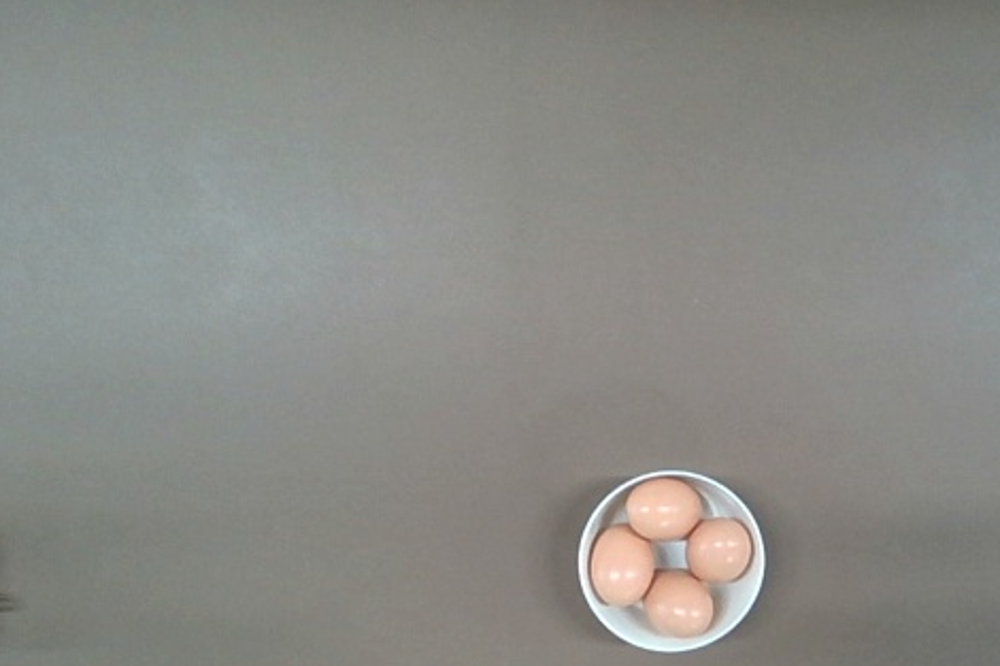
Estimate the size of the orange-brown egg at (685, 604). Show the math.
Actual span ≈ 4.4 cm
Opposite edges: (645, 604), (713, 604)
Span in pixels = 713 − 645 = 68 px
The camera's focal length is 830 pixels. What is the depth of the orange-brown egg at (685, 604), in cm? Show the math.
Distance = focal length × actual span / span in pixels = 830 × 4.4 / 68 = 53.7 cm
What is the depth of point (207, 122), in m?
0.532
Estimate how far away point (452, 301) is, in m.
0.551
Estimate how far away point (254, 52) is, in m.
0.526
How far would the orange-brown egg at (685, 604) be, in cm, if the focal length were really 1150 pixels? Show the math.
Distance = focal length × actual span / span in pixels = 1150 × 4.4 / 68 = 74.4 cm
